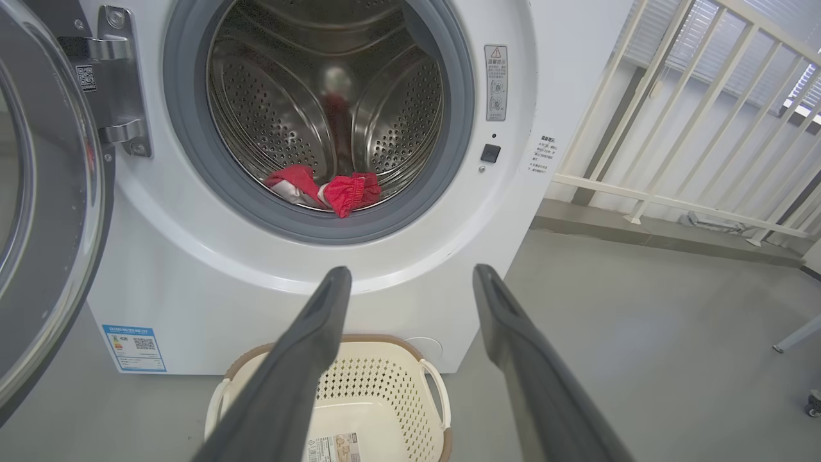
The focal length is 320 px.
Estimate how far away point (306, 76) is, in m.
0.59
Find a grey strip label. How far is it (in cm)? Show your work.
Position in the image: (495, 82)
Opposite edges: (496, 45), (496, 120)
Size in pixels = 120 - 45 = 75 px
Actual size ~ 8.0 cm
Distance = focal length * actual size / size in pixels = 320 * 8.0 / 75 = 34.1 cm
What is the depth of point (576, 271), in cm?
107.6
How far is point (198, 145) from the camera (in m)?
0.33
